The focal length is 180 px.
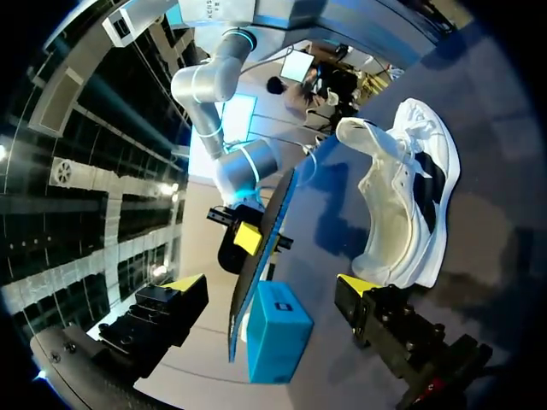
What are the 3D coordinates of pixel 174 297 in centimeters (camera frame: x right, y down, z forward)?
(-4.2, 3.9, 6.4)

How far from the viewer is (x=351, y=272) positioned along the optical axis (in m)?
0.357

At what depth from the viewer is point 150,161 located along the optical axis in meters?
4.736

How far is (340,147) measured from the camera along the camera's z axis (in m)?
0.546

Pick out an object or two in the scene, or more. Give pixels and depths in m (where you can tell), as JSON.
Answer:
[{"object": "insole", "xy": [266, 248], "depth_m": 0.144}, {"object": "white shoe", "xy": [402, 206]}]

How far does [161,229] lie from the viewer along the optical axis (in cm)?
607.9

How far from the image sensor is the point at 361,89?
1.716 meters

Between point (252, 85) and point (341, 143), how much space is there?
2.251m

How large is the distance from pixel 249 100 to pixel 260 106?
543 mm

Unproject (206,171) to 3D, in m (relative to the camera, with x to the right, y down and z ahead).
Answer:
(-0.807, -0.467, 2.092)

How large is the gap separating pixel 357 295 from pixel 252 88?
270.1 centimetres

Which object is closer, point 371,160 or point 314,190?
point 371,160

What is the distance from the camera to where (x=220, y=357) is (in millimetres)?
1603

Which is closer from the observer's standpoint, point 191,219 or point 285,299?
point 285,299

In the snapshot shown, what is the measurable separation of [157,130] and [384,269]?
20.941ft

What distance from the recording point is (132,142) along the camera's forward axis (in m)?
3.732

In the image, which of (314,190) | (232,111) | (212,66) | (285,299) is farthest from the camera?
(232,111)

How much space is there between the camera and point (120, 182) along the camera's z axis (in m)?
3.656
